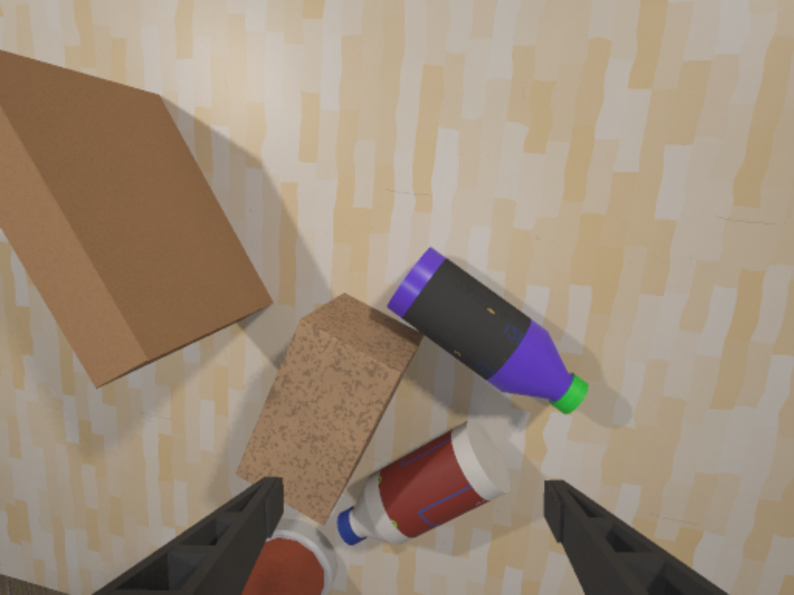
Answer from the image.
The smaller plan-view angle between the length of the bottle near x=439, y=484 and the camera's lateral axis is 36°.
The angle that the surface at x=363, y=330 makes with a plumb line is 0°.
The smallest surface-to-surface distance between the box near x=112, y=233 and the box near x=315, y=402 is 5.7 cm.
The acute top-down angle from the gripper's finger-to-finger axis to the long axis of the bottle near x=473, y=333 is 35°.
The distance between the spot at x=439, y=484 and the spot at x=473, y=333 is 12.5 cm.
